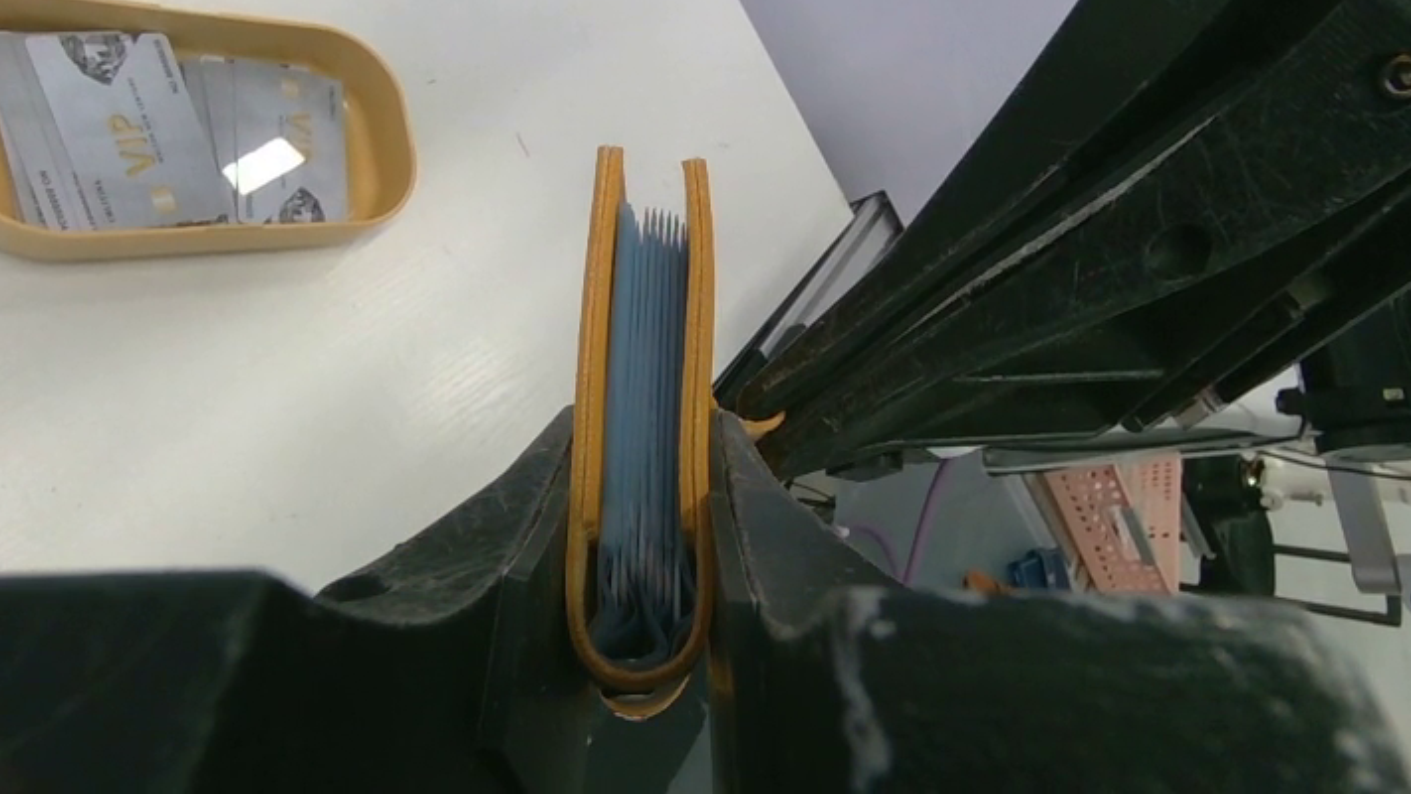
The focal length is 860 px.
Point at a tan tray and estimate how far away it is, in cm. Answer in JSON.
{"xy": [10, 8], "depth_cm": 33.8}
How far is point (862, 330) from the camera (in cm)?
15.6
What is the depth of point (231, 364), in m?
0.40
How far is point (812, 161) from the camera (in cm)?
77.1
